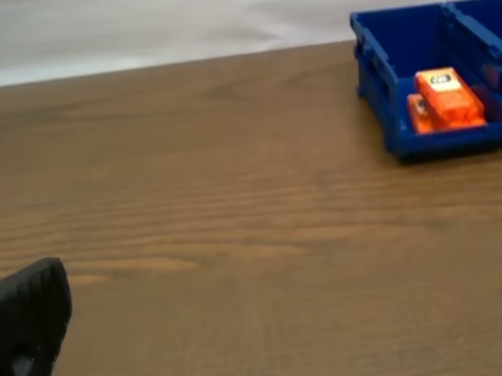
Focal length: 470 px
The orange box at pixel (454, 104) is roughly 4.1 cm across.
The scene depth at the orange box at pixel (454, 104) is 38.3 cm.
